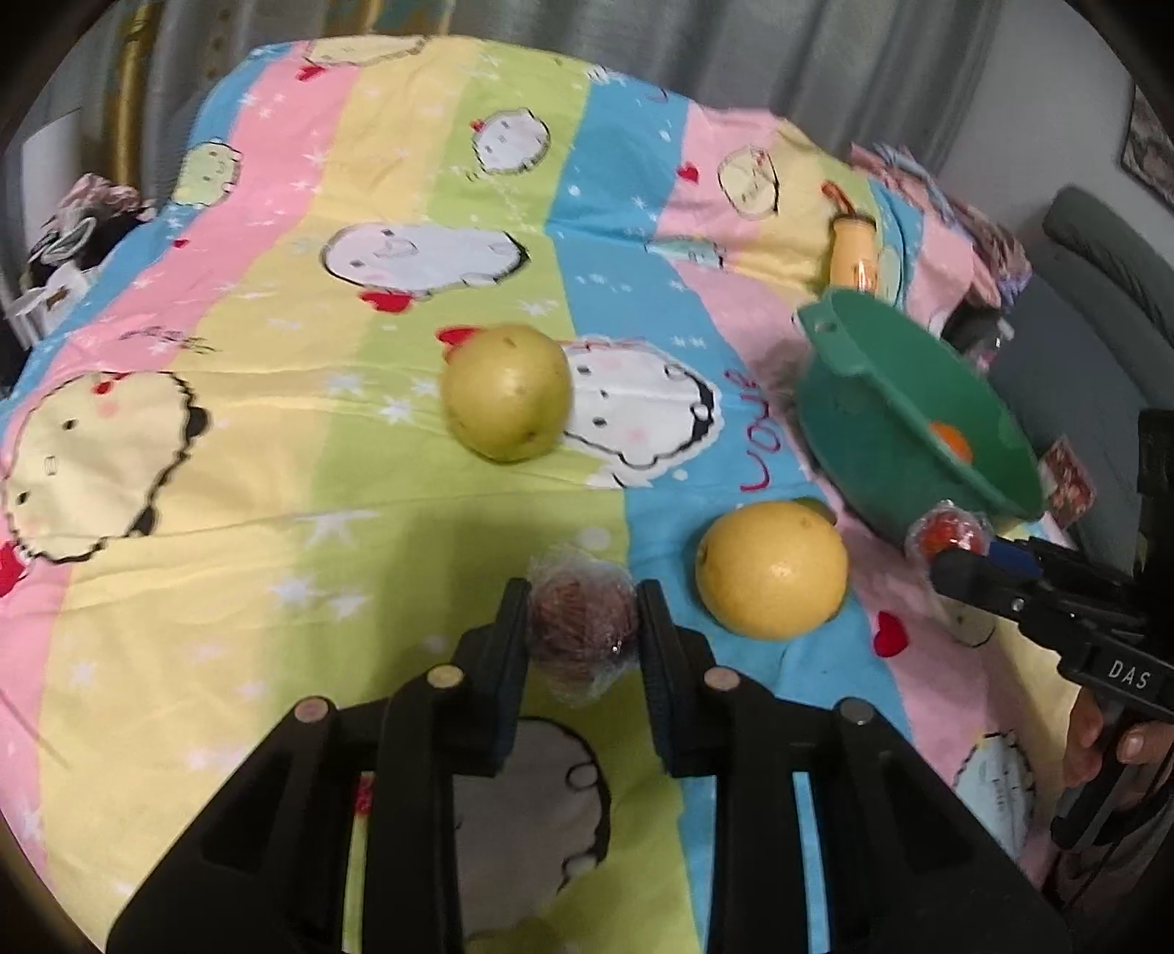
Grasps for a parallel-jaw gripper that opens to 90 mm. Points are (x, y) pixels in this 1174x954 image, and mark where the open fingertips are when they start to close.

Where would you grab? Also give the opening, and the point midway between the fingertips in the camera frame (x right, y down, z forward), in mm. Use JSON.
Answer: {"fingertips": [[423, 372], [593, 446]], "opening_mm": 82, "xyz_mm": [-35, -30, 182]}

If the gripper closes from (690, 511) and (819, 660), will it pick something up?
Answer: Yes

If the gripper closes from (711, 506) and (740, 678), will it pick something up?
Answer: Yes

